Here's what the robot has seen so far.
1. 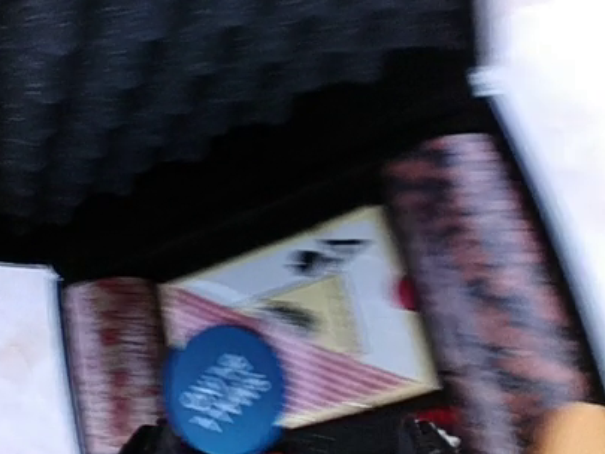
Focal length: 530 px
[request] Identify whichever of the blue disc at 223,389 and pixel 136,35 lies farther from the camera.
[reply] blue disc at 223,389
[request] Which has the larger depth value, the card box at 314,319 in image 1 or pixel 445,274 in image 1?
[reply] card box at 314,319 in image 1
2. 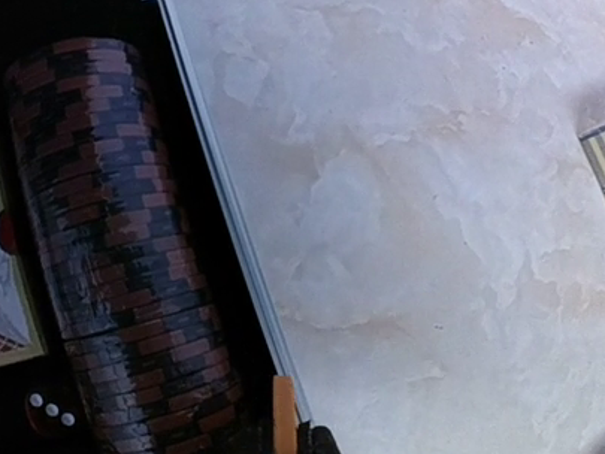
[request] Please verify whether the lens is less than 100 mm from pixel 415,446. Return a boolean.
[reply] False
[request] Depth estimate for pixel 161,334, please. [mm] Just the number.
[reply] 109
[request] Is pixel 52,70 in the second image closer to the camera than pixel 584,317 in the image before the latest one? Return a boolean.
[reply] True
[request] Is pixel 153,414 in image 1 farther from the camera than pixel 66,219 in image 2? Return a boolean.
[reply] True
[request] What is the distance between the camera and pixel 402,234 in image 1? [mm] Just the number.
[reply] 174
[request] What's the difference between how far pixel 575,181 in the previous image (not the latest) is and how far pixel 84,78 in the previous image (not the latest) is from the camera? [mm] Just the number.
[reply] 60
